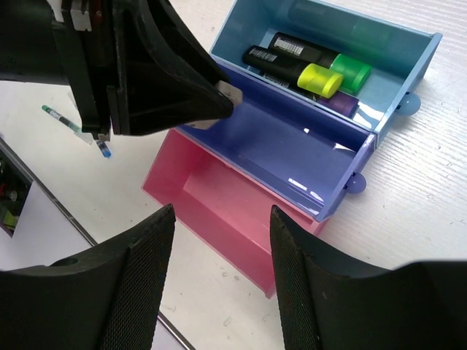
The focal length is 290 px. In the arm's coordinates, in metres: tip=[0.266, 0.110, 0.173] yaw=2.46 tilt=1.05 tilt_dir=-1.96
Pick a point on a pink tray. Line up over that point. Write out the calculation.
Pink tray: pixel (220, 202)
Going straight down, the gripper lands at: (297, 208)
Offset right in the image ≈ -0.089 m
Offset up in the image ≈ 0.006 m
Image right, in the arm's axes = (cos(yaw), sin(yaw)) = (cos(2.46), sin(2.46)) = (-0.777, 0.630)
Image up, in the arm's axes = (-sin(yaw), cos(yaw)) = (-0.630, -0.777)
Move = offset right * image right + offset up * image up = -0.089 * (-0.777, 0.630) + 0.006 * (-0.630, -0.777) = (0.065, -0.061) m
New position = tip + move = (0.266, 0.110) + (0.065, -0.061) = (0.331, 0.049) m
Length of the move = sqrt(0.065^2 + (-0.061)^2) = 0.089 m
Lined up before moving (within 0.02 m)? 0.089 >= 0.02, so no
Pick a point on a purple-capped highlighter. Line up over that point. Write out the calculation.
Purple-capped highlighter: pixel (344, 103)
Going straight down, the gripper lands at: (297, 208)
Offset right in the image ≈ 0.051 m
Offset up in the image ≈ 0.096 m
Image right, in the arm's axes = (cos(yaw), sin(yaw)) = (cos(2.46), sin(2.46)) = (-0.777, 0.630)
Image up, in the arm's axes = (-sin(yaw), cos(yaw)) = (-0.630, -0.777)
Move = offset right * image right + offset up * image up = 0.051 * (-0.777, 0.630) + 0.096 * (-0.630, -0.777) = (-0.100, -0.042) m
New position = tip + move = (0.266, 0.110) + (-0.100, -0.042) = (0.166, 0.068) m
Length of the move = sqrt((-0.100)^2 + (-0.042)^2) = 0.108 m
Lined up before moving (within 0.02 m)? 0.108 >= 0.02, so no
